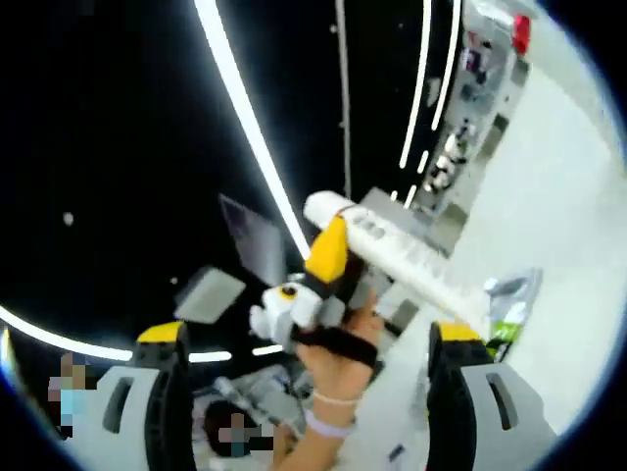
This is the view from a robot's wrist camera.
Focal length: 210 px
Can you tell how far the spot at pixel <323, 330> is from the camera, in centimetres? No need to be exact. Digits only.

20

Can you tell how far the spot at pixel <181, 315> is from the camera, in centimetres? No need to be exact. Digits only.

237

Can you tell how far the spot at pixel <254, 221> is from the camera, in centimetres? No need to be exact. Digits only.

80

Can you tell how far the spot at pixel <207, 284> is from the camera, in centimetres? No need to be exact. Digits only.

252

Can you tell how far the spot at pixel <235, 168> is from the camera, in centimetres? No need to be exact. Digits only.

226

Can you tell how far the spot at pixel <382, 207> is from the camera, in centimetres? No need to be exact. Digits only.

461

